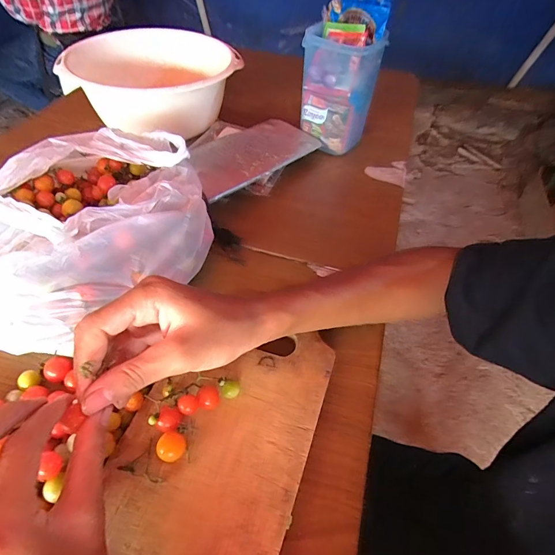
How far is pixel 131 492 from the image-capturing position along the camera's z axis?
0.824ft

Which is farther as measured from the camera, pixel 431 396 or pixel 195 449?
pixel 431 396

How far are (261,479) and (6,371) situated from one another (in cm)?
24.1

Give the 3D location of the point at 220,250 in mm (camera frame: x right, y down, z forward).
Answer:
(-66, -32, 420)

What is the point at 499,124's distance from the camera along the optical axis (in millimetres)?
2140

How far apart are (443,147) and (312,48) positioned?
6.366 ft

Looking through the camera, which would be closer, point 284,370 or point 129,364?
point 129,364

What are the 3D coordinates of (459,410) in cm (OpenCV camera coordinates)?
(54.3, 39.7, 108.2)

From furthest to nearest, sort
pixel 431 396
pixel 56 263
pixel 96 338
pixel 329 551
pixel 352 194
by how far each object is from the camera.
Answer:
pixel 431 396
pixel 352 194
pixel 56 263
pixel 329 551
pixel 96 338

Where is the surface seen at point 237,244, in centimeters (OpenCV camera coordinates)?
(-4.7, -3.9, 42.5)

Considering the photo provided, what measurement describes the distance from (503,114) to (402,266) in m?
2.369

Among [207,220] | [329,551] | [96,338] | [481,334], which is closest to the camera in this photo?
[96,338]

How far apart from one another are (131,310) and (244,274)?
187mm

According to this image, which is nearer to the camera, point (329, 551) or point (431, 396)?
point (329, 551)

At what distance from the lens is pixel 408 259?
1.164ft

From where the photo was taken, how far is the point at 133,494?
0.251 metres

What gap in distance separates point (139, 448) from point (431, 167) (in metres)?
2.125

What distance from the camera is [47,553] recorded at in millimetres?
160

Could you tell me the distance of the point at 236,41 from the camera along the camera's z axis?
2.466 meters

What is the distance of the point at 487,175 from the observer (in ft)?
6.442

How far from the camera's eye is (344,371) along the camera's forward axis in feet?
1.097

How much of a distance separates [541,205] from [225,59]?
155.5 centimetres

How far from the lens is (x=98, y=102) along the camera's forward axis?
0.515 meters
